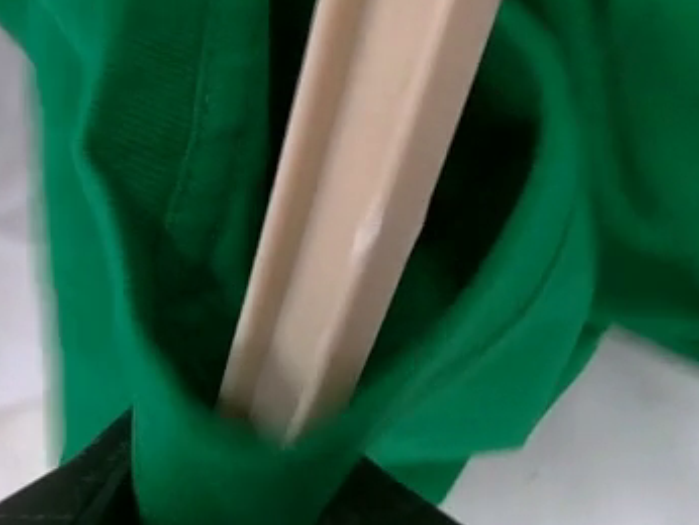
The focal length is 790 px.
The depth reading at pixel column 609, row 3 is 15.1 cm.
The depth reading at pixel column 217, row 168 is 10.9 cm.
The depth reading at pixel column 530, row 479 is 24.9 cm.
